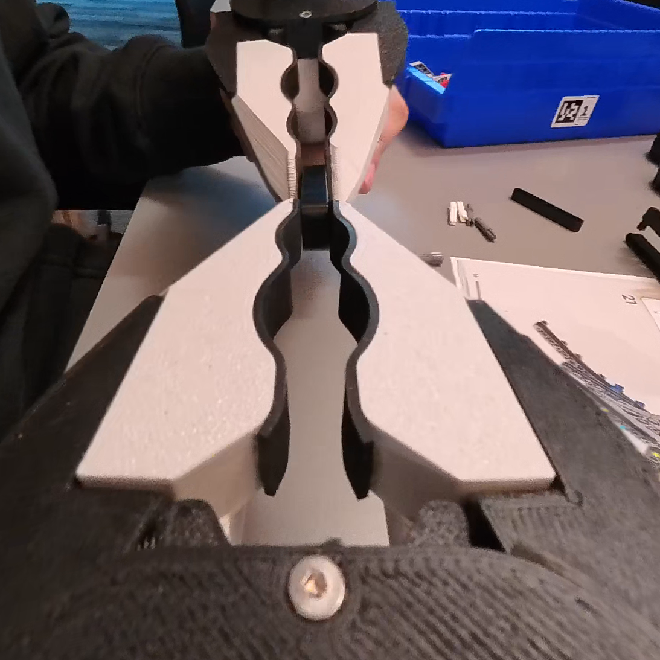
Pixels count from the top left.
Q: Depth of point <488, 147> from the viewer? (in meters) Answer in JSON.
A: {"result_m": 0.431}
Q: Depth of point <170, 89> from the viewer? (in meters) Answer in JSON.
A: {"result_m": 0.296}
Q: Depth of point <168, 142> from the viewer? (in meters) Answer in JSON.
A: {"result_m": 0.315}
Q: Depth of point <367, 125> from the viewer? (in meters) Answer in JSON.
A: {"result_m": 0.172}
